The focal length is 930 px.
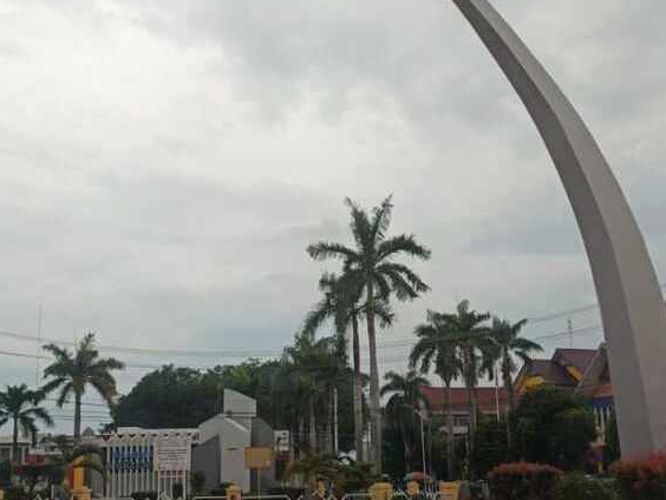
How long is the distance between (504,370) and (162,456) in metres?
33.3

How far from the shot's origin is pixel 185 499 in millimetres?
28440

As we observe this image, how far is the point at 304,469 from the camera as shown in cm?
3181

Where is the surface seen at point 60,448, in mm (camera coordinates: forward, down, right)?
(40955, 8847, -12120)

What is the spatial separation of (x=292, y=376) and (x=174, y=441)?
27338mm

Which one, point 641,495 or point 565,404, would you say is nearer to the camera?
point 641,495

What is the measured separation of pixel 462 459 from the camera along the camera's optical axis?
2311 inches

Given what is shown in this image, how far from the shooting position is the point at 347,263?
36.5 metres

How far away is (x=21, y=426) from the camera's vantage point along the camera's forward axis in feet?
226

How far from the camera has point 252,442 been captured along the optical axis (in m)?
40.5

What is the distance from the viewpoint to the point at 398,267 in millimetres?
36226

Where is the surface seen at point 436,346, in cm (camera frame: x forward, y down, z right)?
(5067, 533, 566)

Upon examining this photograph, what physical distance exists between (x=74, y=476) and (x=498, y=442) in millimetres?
27804

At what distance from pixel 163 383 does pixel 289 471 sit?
4383cm

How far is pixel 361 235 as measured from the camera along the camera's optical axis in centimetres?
3666

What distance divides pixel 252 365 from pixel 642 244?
62260mm

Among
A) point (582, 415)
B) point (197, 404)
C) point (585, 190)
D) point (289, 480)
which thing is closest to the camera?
point (585, 190)

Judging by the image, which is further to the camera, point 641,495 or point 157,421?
point 157,421

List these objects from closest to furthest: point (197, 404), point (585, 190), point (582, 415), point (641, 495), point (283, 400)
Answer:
point (641, 495) → point (585, 190) → point (582, 415) → point (283, 400) → point (197, 404)

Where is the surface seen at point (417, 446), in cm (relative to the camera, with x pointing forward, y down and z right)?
(6366, 1356, 582)

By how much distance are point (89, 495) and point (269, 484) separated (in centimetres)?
1203

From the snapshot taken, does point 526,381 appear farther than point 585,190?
Yes

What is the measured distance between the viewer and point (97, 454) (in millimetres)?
37231
